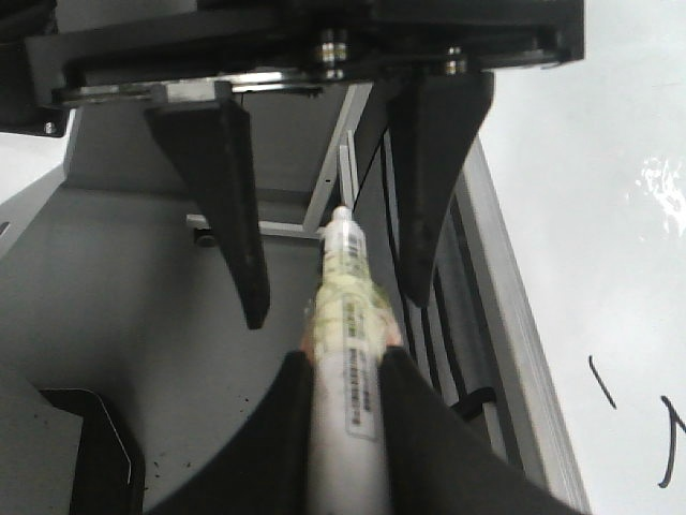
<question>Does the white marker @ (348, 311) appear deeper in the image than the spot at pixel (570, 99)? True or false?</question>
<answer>False.</answer>
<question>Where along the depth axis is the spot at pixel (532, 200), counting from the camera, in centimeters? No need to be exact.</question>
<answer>About 37cm.</answer>
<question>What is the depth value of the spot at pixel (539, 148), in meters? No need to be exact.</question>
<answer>About 0.38m.</answer>
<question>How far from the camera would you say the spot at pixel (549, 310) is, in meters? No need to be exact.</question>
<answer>About 0.33m.</answer>
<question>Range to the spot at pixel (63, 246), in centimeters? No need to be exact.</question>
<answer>About 117cm.</answer>
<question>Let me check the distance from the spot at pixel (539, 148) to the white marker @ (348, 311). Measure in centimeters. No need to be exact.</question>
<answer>About 31cm.</answer>
